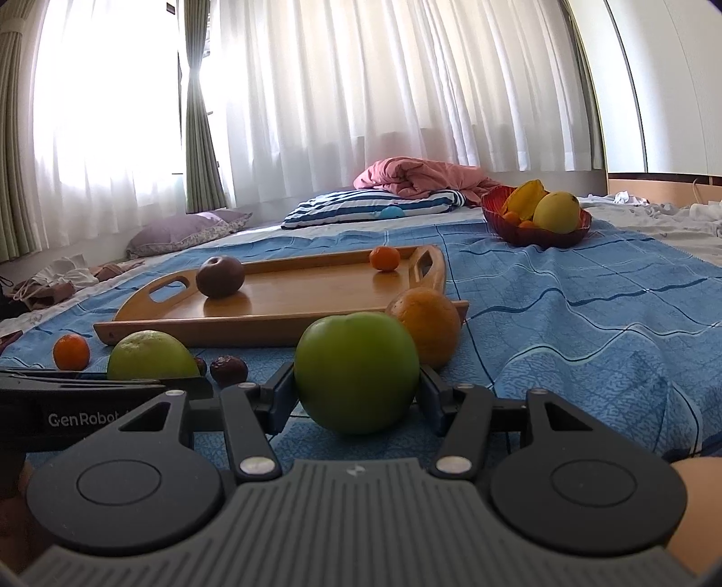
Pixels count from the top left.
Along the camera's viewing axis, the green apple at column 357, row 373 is 0.11 meters out.
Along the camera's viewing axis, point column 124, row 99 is 1.18 meters out.
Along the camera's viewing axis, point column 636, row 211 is 0.73 meters out.
